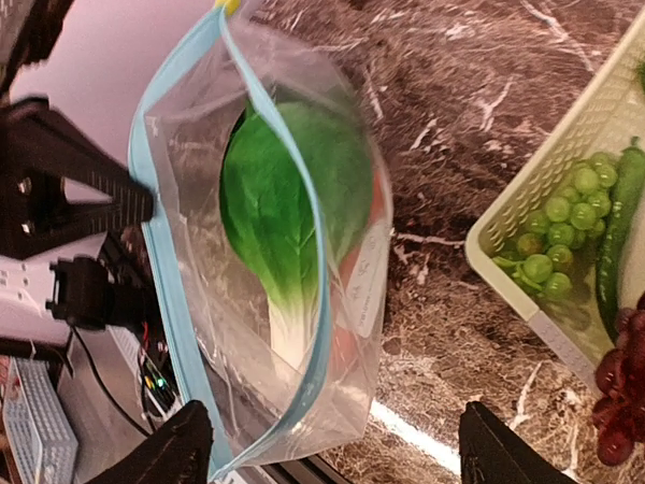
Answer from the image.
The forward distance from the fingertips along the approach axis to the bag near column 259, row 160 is 9.4 cm.
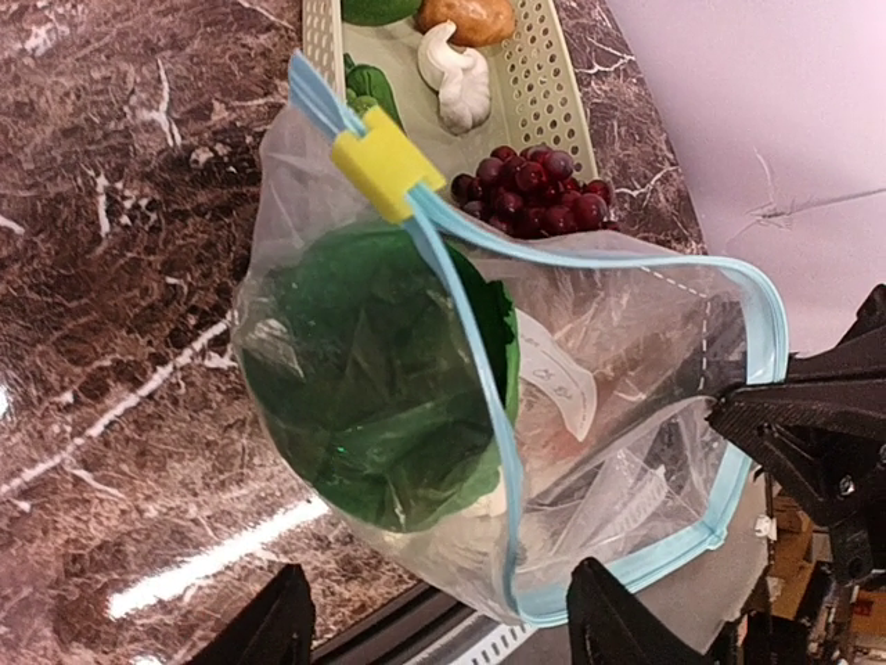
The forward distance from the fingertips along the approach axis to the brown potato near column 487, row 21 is 35.4 cm.
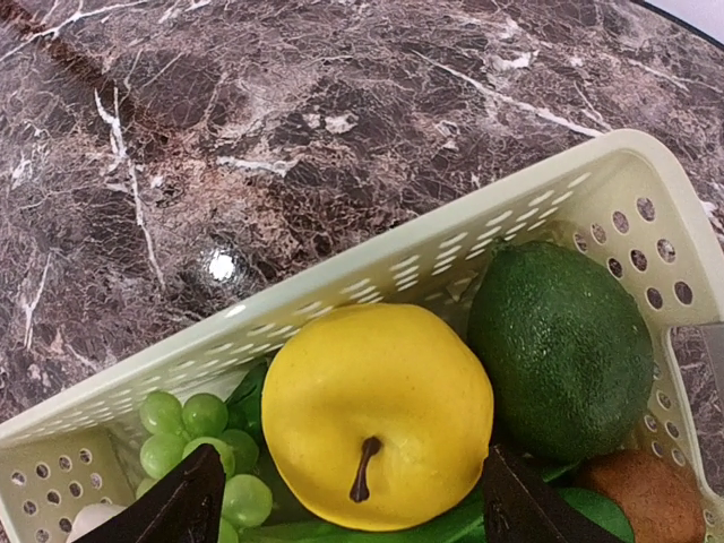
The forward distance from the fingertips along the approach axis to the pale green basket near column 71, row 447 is 3.7 cm.
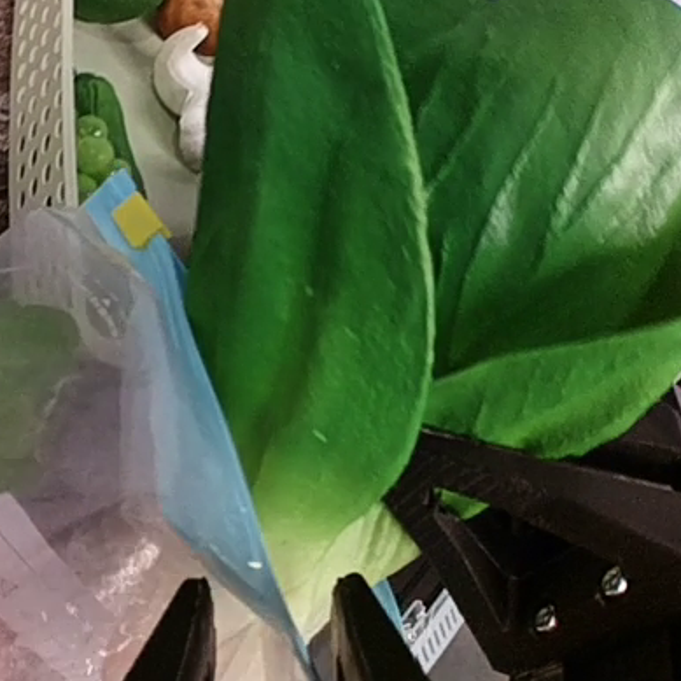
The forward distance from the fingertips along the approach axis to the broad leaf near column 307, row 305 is 2.8 cm.
